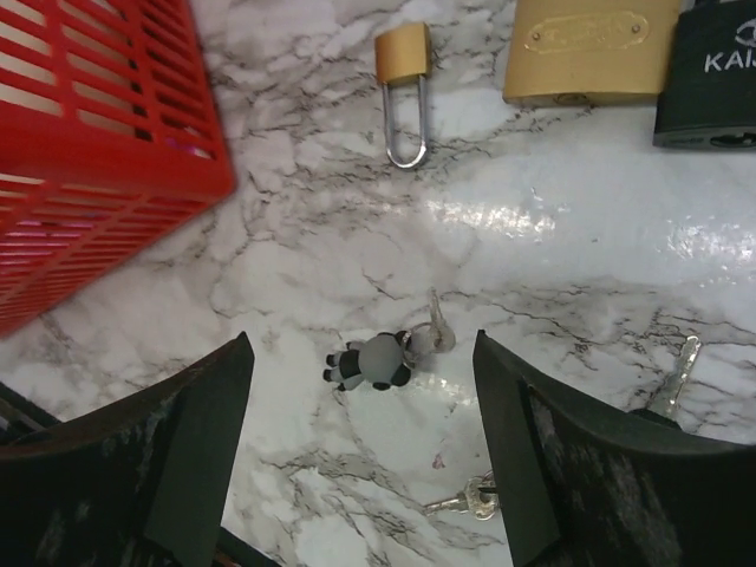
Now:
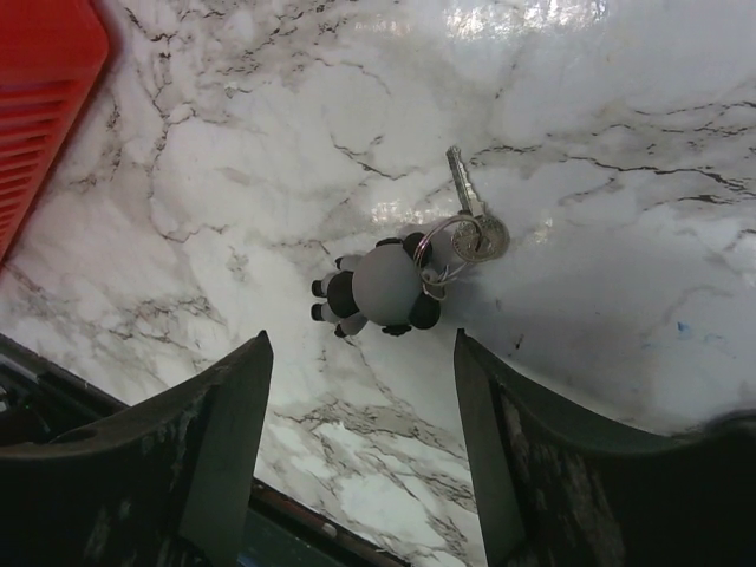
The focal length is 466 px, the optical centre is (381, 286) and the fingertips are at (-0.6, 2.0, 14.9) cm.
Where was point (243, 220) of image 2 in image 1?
[285, 309]
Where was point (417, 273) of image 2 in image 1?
[401, 352]
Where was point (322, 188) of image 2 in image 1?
[348, 298]
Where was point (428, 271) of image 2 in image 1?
[407, 352]
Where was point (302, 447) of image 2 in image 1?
[276, 492]
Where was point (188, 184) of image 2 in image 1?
[251, 279]
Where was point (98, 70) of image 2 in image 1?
[219, 200]
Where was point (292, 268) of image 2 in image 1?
[311, 346]
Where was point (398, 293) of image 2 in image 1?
[388, 363]
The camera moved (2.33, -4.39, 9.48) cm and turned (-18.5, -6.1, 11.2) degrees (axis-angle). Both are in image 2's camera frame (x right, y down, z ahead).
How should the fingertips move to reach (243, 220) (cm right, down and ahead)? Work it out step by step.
In image 1: (285, 309)
Lens distortion: small
Corrected for the turn = (285, 309) rotated by (18.5, 6.1, -11.2) degrees = (325, 171)
Shift in x = 325 - 243 = 82 px
Pixels from centre = 325 - 381 = -56 px
Depth = (focal length × move right - pixels from centre × move ahead) / shift = (466 × 2.33 - (-56) × 9.48) / 82 = (1085.78 - (-530.88)) / 82 = 1616.66 / 82 = 19.7 cm
Right of the camera = (x - centre x) × depth / focal length = (243 - 381) × 19.7 / 466 = -5.8 cm
Down from the camera = (y - centre y) × depth / focal length = (220 - 286) × 19.7 / 466 = -2.8 cm
Offset = (right, down, depth) - fingertips = (-5.8, -2.8, 19.7) - (-0.6, 2.0, 14.9) = (-5.2, -4.8, 4.8) cm
Between the fingers? no
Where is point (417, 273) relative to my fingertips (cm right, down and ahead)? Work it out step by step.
In image 1: (401, 352)
Lens distortion: small
Corrected for the turn = (401, 352) rotated by (18.5, 6.1, -11.2) degrees = (449, 191)
Shift in y = 191 - 273 = -82 px
Pixels from centre = 191 - 286 = -95 px
Depth = (focal length × move down - pixels from centre × move ahead) / shift = (466 × (-4.39) - (-95) × 9.48) / (-82) = (-2045.74 - (-900.6)) / (-82) = -1145.14 / (-82) = 14.0 cm
Right of the camera = (x - centre x) × depth / focal length = (417 - 381) × 14.0 / 466 = 1.1 cm
Down from the camera = (y - centre y) × depth / focal length = (273 - 286) × 14.0 / 466 = -0.4 cm
Offset = (right, down, depth) - fingertips = (1.1, -0.4, 14.0) - (-0.6, 2.0, 14.9) = (1.7, -2.4, -0.9) cm
Between the fingers? no
